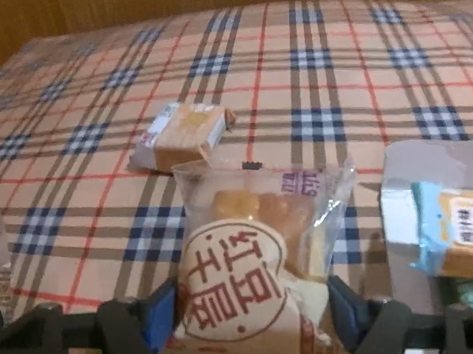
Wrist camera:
(1) Which direction, right or left, would you tug the blue packet at (x=472, y=233) to get it nearer the middle of the image?
Solution: Left.
(2) Is the torn white cardboard box at (x=472, y=151) more or less of a hazard to an arm working on the right side of the view than to one on the left?
Solution: More.
